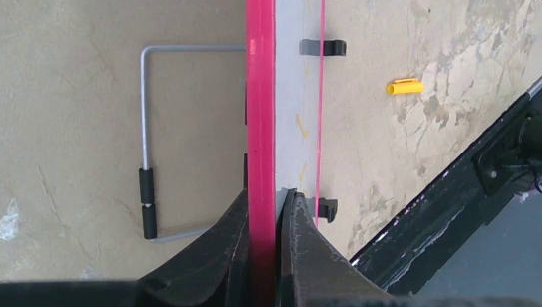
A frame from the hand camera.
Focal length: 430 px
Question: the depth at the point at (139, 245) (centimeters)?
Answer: The camera is 34.6 centimeters from the point at (139, 245).

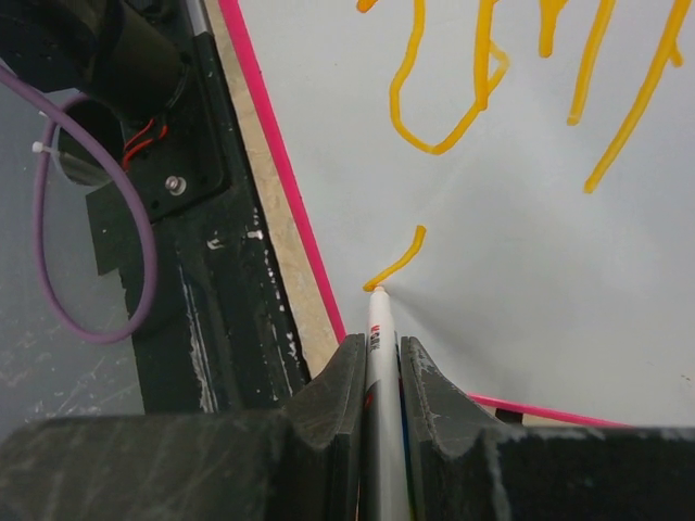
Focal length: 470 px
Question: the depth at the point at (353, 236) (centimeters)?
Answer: The camera is 17.8 centimeters from the point at (353, 236).

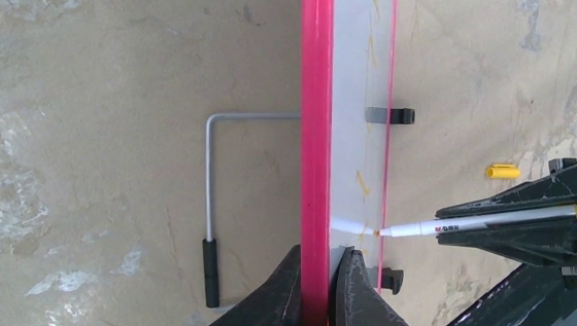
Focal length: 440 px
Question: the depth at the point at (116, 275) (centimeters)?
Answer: The camera is 32.1 centimeters from the point at (116, 275).

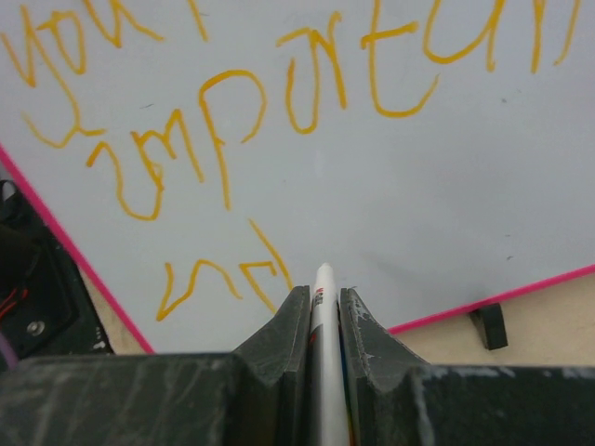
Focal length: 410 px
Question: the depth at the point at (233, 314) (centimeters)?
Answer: The camera is 27.2 centimeters from the point at (233, 314).

